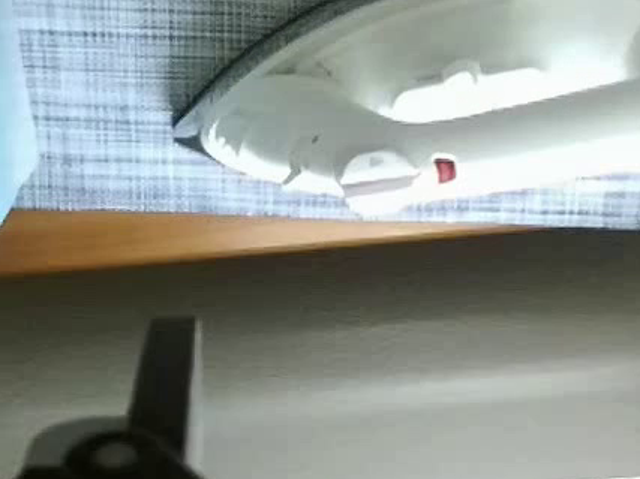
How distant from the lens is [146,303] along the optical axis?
687 millimetres

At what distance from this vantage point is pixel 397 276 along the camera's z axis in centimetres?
69.7

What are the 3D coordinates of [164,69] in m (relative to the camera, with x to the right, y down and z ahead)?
(-0.079, -0.086, 0.549)

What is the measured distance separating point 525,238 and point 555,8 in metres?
0.249

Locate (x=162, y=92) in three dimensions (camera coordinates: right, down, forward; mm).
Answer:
(-80, -75, 554)

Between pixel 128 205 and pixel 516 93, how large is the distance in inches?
8.38

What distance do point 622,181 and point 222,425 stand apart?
0.248 m

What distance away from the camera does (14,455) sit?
1.931 ft

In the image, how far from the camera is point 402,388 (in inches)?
23.97

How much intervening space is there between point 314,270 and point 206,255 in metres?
0.127

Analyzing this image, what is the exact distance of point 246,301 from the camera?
27.00 inches

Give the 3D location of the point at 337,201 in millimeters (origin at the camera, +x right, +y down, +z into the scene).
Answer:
(9, -20, 578)

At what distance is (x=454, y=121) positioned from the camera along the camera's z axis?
442 millimetres

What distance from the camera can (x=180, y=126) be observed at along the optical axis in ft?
1.784

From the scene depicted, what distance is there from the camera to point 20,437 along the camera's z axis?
599 millimetres

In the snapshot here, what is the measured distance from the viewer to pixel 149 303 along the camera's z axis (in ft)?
2.257

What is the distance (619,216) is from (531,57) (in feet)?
0.430
